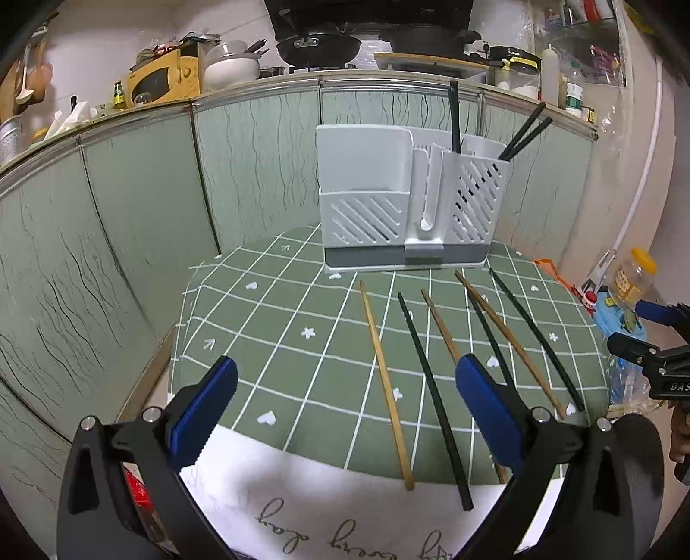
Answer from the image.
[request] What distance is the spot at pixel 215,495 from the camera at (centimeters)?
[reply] approx. 13.6 cm
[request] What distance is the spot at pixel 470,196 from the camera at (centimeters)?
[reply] approx. 29.0 cm
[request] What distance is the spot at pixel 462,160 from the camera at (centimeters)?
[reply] approx. 26.2 cm
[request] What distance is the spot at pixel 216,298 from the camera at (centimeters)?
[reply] approx. 30.6 cm
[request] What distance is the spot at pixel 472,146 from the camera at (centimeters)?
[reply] approx. 32.0 cm
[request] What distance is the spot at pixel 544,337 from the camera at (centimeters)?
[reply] approx. 25.2 cm
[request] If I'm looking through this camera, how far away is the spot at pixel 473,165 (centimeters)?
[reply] approx. 26.4 cm
